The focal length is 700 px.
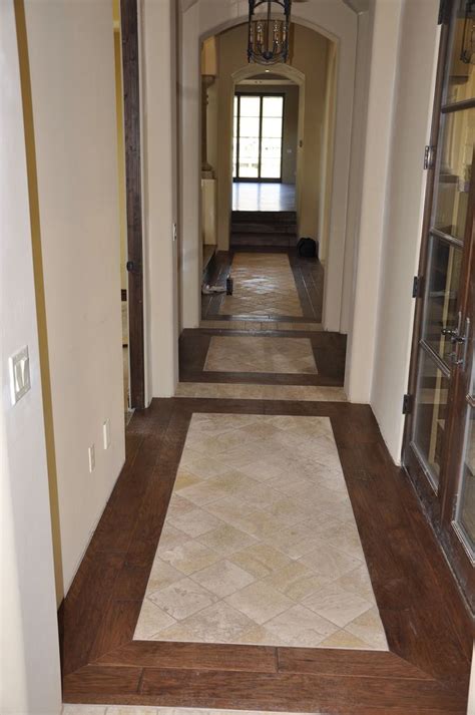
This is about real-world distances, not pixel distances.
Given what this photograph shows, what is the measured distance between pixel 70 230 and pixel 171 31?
2429 mm

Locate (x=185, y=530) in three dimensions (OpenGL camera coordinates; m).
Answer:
(-0.25, -0.83, -3.34)

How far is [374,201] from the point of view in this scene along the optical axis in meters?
4.66

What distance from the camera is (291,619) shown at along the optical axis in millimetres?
2703

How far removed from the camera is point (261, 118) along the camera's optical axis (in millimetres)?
20562

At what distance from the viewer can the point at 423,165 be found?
3639 millimetres

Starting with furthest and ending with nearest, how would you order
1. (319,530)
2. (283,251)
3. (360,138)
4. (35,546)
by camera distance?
(283,251)
(360,138)
(319,530)
(35,546)

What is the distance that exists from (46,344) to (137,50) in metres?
2.54

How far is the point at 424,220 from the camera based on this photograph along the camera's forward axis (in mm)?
3664

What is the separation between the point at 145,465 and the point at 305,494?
94 cm

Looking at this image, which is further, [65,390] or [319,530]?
[319,530]

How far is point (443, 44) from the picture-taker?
133 inches

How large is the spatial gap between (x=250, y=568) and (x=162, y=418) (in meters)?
1.83

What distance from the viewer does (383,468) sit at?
4031 mm

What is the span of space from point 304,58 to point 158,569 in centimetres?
971

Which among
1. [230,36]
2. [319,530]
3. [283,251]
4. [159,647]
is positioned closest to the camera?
[159,647]

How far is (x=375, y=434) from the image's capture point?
4.50 m

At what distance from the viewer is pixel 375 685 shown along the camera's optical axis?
7.80ft

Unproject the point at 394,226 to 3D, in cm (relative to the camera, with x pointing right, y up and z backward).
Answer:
(97, 81, -432)

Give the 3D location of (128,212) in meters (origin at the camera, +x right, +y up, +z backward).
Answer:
(-0.71, 0.94, -4.54)

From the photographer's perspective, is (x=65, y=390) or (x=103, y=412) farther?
(x=103, y=412)

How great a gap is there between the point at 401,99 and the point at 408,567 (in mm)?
2745

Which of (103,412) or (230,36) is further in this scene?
(230,36)
